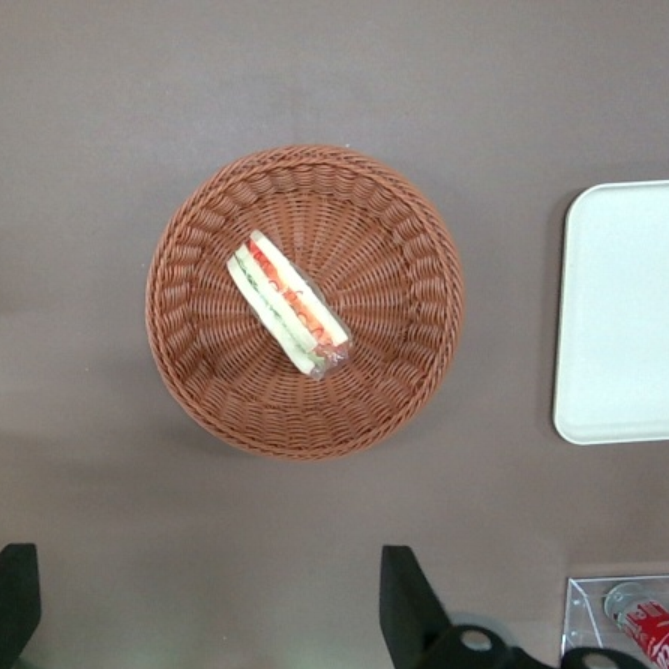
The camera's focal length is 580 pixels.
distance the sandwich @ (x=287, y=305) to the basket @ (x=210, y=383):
13.6 cm
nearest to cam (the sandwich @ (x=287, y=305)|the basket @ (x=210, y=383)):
the sandwich
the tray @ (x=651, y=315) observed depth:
58.9 cm
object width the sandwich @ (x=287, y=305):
5.1 cm
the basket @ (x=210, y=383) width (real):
29.1 cm
